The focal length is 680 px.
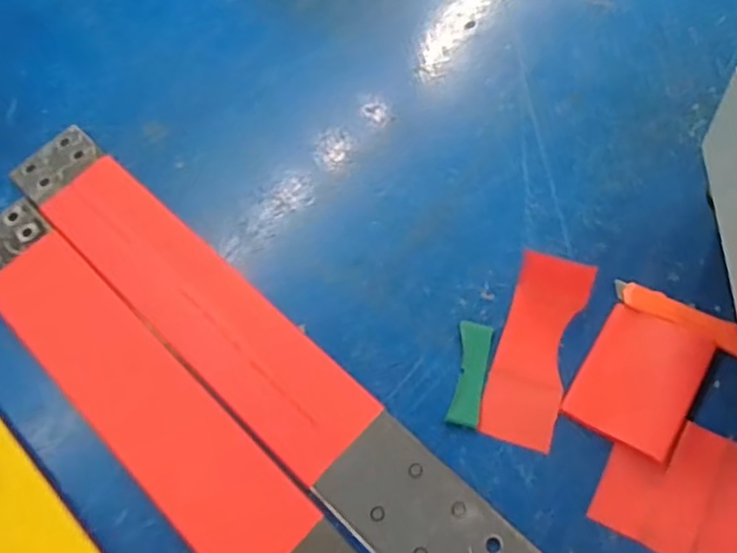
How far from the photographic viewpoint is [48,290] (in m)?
0.71

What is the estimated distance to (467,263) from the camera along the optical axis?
2.244 ft

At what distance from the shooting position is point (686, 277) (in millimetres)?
645

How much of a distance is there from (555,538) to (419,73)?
1.744 feet

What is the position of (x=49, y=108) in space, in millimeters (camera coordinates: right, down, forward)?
(-388, -205, 861)

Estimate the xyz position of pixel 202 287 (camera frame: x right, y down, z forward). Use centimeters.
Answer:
(-16.6, 1.1, 69.5)

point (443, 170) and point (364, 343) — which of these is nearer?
point (364, 343)

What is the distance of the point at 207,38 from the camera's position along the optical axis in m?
0.86

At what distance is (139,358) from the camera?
666 mm

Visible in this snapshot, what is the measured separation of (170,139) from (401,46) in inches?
11.57

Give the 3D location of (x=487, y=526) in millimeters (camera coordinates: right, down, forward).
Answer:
(100, 210, 561)

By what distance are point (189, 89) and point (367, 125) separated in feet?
0.73

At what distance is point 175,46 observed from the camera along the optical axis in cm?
87.3

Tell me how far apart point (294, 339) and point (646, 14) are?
0.57 metres

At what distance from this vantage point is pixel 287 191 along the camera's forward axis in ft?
2.47

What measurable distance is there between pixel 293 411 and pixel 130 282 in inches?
8.83

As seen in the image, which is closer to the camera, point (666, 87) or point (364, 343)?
point (364, 343)

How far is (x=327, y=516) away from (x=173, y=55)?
1.959 feet

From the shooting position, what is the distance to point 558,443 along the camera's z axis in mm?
590

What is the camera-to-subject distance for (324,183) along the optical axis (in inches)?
29.75

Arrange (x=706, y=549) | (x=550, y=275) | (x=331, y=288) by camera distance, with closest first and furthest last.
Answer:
(x=706, y=549) < (x=550, y=275) < (x=331, y=288)

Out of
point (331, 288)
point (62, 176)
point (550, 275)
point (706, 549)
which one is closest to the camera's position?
point (706, 549)
